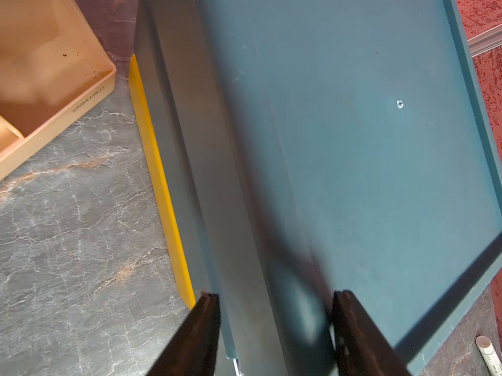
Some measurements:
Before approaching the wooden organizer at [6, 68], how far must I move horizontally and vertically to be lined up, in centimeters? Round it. Shift 22 cm left and 5 cm up.
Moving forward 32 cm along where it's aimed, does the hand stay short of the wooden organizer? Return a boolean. false
